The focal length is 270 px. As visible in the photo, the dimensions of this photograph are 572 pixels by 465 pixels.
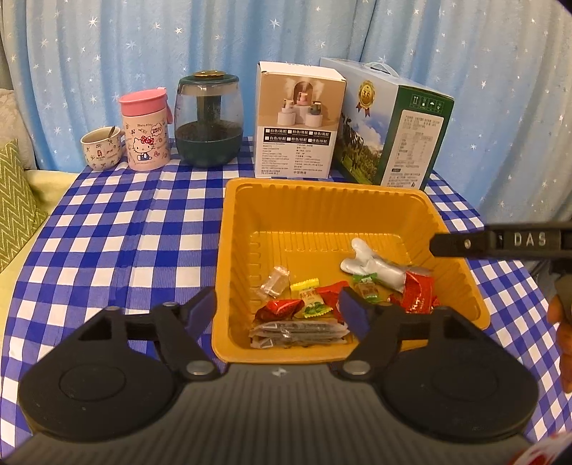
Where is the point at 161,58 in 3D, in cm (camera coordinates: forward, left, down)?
(56.4, 31.6, -45.3)

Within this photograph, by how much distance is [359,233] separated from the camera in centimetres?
35.4

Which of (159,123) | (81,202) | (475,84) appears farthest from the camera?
(475,84)

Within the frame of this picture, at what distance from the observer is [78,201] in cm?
35.5

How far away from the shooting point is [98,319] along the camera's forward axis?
0.249 ft

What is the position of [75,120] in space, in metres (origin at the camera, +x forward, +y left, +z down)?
(0.702, 0.742, -0.388)

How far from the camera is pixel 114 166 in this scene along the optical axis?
0.440 m

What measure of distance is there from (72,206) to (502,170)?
124.1cm

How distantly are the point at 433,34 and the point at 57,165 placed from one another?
1.383m

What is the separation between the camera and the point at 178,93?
0.382 metres

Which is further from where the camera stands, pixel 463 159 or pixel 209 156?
pixel 463 159

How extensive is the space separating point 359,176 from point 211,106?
274 millimetres

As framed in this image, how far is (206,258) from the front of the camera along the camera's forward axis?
0.305m

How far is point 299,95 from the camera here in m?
0.365

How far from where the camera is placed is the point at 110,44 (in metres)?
0.524

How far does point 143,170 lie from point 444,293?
1.671ft

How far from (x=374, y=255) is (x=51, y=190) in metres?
1.053

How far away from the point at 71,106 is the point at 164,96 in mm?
646

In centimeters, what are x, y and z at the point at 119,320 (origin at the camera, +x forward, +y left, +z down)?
(7.7, 5.6, 3.3)

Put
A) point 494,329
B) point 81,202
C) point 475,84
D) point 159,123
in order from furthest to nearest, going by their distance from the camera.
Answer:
point 475,84
point 159,123
point 81,202
point 494,329

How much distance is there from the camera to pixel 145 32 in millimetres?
510

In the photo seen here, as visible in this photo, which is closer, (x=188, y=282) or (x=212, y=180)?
(x=188, y=282)

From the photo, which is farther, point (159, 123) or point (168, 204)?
point (159, 123)
